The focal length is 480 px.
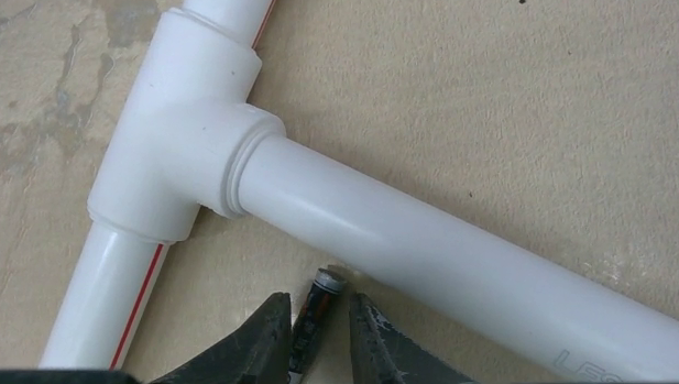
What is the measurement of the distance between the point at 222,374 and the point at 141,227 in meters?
0.078

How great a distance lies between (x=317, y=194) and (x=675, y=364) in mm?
91

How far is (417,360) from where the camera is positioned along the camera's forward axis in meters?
0.088

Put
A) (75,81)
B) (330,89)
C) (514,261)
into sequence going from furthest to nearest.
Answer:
(75,81) → (330,89) → (514,261)

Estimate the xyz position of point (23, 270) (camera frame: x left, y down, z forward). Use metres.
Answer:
(0.131, 0.032, 0.190)

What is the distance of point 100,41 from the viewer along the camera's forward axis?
0.190m

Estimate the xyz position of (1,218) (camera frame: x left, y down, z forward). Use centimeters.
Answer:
(14.3, 1.1, 19.6)

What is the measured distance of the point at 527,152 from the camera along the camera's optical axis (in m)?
0.143

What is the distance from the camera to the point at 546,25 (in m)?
0.145

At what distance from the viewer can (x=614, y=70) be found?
0.139 meters

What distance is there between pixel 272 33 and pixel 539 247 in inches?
4.42

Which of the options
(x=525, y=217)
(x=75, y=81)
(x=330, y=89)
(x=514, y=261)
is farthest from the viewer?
(x=75, y=81)

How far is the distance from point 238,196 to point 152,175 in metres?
0.027

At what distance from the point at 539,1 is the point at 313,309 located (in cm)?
11.5

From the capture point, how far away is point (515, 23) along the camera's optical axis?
14.8 centimetres

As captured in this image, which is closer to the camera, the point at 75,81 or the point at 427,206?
the point at 427,206

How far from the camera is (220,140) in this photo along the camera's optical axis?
0.132 meters

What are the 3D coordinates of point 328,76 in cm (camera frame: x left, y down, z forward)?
(0.4, -3.8, 16.2)

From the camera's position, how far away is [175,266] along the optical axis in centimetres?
17.1

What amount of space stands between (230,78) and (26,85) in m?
0.114

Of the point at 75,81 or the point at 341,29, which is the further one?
the point at 75,81

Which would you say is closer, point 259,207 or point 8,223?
point 259,207

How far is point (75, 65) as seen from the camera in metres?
0.192
